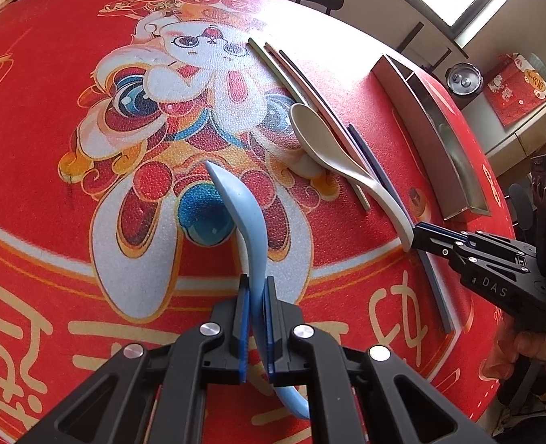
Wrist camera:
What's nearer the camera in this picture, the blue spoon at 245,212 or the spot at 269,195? blue spoon at 245,212
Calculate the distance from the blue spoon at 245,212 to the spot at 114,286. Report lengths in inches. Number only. 3.0
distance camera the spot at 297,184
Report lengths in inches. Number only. 6.7
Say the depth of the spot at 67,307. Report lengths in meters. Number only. 0.088
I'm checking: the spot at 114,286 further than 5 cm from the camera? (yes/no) Yes.
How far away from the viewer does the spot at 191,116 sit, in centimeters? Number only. 16.0
